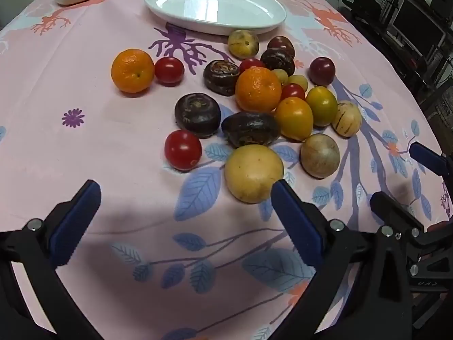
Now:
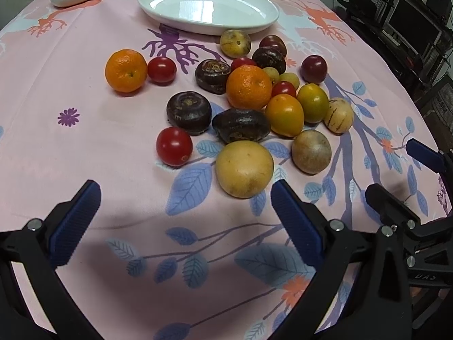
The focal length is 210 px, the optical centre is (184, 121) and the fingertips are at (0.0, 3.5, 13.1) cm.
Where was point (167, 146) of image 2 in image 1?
[176, 150]
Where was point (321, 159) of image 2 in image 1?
[330, 163]
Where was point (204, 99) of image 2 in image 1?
[213, 101]
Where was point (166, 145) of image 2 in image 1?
[175, 149]
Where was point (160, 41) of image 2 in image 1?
[167, 40]
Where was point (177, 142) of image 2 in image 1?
[186, 146]
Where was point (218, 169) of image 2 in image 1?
[227, 173]
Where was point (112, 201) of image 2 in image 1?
[118, 205]
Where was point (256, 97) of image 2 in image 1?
[266, 99]
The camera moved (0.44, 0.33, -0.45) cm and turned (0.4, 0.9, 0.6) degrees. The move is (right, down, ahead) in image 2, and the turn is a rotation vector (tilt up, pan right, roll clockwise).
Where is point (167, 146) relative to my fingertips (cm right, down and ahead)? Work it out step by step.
Same point in image 1: (176, 150)
Lens distortion: small
With the camera's turn undone = (176, 150) rotated by (-0.4, -0.9, -0.6) degrees = (173, 152)
Shift in x = 173 - 167 = 6 px, too small to triangulate
Depth by eye ≈ 15.8 cm
Right of the camera = (x - centre x) · depth / focal length = (167 - 184) · 15.8 / 210 = -1.3 cm
Down from the camera = (y - centre y) · depth / focal length = (146 - 121) · 15.8 / 210 = 1.9 cm
From the fingertips = (right, down, depth) - fingertips = (-1.3, 1.9, 15.8) - (0.0, 3.5, 13.1) = (-1.3, -1.6, 2.7) cm
Is that point where the fingertips would close? no
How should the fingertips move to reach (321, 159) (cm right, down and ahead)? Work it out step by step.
Same point in image 1: (330, 163)
Lens distortion: too large to triangulate
Depth by eye ≈ 15.1 cm
Right of the camera ≈ 11.8 cm
Down from the camera ≈ 3.3 cm
From the fingertips = (right, down, depth) - fingertips = (11.8, 3.3, 15.1) - (0.0, 3.5, 13.1) = (11.8, -0.2, 2.0) cm
Is that point where the fingertips would close? no
